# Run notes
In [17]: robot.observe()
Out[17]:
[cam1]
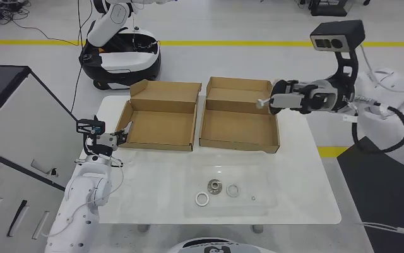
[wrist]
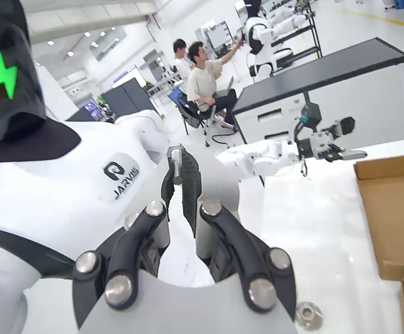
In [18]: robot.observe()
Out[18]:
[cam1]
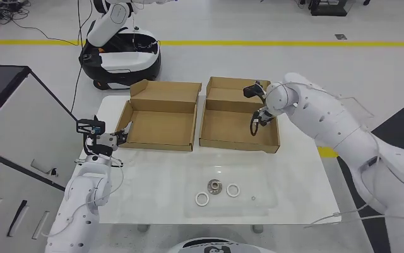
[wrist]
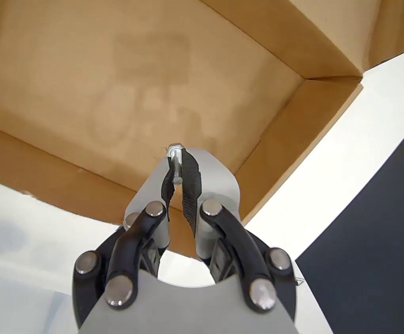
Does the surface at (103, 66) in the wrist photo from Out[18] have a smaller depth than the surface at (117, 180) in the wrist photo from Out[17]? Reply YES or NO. YES
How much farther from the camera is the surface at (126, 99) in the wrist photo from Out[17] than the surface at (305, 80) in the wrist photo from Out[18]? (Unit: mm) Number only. 3440
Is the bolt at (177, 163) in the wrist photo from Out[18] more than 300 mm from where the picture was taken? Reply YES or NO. NO
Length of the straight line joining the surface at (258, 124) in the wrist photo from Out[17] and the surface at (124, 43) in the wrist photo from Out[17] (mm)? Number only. 5624
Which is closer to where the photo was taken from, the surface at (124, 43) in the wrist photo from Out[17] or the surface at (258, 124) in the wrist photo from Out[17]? surface at (258, 124) in the wrist photo from Out[17]
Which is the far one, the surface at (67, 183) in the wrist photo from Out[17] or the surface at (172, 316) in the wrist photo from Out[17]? surface at (67, 183) in the wrist photo from Out[17]
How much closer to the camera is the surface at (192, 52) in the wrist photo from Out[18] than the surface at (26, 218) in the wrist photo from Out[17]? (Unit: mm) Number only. 75
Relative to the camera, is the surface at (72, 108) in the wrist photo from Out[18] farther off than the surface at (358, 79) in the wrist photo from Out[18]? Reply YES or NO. YES
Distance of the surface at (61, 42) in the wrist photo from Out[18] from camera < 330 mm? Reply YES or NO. YES
